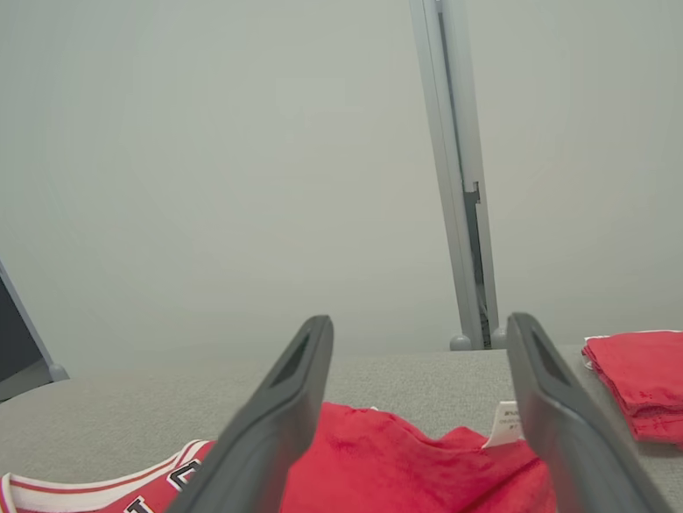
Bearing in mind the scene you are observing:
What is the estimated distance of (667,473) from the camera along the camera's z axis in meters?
0.222

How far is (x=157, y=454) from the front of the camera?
1.262 ft

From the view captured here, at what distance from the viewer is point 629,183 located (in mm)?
581

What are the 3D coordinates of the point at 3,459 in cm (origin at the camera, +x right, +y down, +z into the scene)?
(-33.3, 20.2, 45.5)

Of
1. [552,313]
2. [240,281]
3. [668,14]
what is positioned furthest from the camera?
[240,281]

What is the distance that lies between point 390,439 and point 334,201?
1.741 feet

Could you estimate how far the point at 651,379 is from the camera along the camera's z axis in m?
0.251

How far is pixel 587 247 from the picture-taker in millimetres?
628

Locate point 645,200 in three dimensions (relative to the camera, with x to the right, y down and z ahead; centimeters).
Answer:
(44.6, -8.6, 57.8)

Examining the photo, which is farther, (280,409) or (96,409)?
(96,409)

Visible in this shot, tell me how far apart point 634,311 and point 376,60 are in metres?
0.563

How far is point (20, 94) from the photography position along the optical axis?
875mm

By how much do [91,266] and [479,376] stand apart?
86.1 centimetres

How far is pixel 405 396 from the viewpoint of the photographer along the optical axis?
0.377 m

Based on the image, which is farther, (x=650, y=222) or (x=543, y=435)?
(x=650, y=222)

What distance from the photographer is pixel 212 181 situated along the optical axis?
0.807 meters

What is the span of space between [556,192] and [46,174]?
0.932m

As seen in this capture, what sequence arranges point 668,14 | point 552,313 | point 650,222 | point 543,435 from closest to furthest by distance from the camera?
point 543,435 → point 668,14 → point 650,222 → point 552,313

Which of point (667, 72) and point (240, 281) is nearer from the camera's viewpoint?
point (667, 72)

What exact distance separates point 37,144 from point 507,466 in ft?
3.277

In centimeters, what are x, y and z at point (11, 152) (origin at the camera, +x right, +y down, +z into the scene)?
(-62.4, -19.6, 92.7)

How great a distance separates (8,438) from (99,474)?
20.1 centimetres

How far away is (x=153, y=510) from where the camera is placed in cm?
27.4
